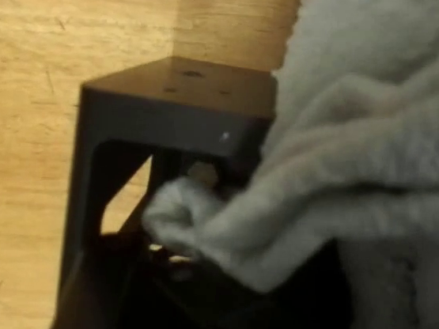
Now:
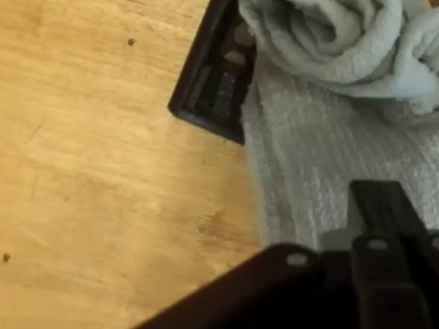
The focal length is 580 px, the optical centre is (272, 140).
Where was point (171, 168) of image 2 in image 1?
hidden
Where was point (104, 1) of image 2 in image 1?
[46, 114]
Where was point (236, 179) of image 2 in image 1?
hidden
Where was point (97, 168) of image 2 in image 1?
out of view
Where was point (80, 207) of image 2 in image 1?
out of view
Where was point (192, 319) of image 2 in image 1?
on the gripper
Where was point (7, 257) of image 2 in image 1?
out of view
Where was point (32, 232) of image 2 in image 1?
out of view
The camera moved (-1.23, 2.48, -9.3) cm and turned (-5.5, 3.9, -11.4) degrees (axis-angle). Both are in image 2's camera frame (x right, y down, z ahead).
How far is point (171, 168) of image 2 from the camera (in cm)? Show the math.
Same point in image 1: hidden, so can't triangulate
Estimated depth ≈ 37.2 cm
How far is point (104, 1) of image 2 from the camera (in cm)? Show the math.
Same point in image 1: (46, 114)
Lens distortion: small
Corrected for the turn = (46, 114) rotated by (5.5, -3.9, 11.4) degrees = (12, 6)
Shift in x = 12 - 104 = -92 px
Pixels from centre = 12 - 272 = -260 px
Depth = (focal length * move right - pixels from centre * move ahead) / shift = (580 * (-1.23) - (-260) * (-9.3)) / (-92) = (-713.4 - 2418) / (-92) = -3131.4 / (-92) = 34.0 cm
